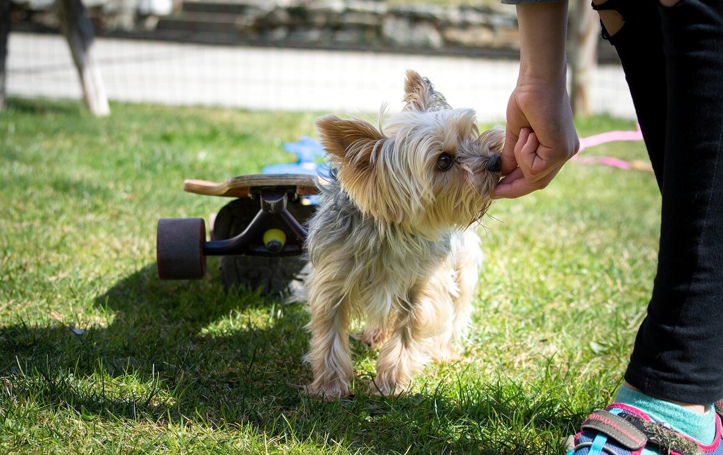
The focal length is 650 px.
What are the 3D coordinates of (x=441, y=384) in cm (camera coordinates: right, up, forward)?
(31, -60, 247)

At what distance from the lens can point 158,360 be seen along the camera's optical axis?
101 inches

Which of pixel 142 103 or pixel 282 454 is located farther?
pixel 142 103

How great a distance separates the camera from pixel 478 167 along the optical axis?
233 centimetres

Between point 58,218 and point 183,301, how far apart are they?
146 cm

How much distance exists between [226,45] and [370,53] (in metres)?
3.16

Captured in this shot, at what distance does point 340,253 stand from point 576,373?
44.8 inches

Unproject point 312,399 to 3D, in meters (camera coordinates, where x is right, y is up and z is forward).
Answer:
(-0.18, -0.64, 2.39)

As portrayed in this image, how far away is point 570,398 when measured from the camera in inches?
96.7

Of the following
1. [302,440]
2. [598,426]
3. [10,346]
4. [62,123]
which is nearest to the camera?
[598,426]

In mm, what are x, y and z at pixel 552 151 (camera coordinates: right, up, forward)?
(573, 227, 1934)

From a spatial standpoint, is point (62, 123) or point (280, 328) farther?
point (62, 123)

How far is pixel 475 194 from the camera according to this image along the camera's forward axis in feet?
7.68

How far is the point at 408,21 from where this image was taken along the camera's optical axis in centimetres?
1633

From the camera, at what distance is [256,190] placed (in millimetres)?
2805

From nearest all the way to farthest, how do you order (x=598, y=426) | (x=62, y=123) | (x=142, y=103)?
1. (x=598, y=426)
2. (x=62, y=123)
3. (x=142, y=103)

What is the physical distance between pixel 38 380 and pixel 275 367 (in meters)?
0.87

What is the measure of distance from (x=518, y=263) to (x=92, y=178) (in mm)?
3246

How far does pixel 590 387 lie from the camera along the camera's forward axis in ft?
8.38

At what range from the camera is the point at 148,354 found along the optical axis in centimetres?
259

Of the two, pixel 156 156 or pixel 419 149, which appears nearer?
pixel 419 149

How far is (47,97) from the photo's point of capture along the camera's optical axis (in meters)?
8.98

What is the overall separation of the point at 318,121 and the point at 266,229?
789 millimetres
